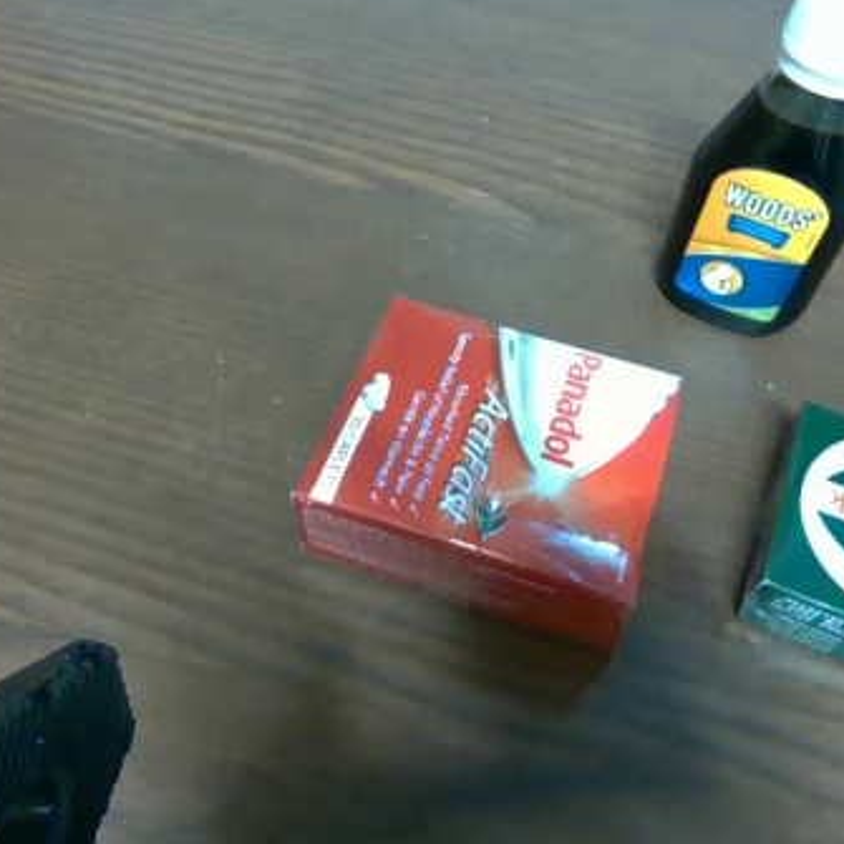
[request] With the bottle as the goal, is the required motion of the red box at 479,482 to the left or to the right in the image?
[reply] right
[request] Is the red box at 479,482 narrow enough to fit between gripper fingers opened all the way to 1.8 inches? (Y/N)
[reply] N
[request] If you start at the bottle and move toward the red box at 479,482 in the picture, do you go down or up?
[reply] down
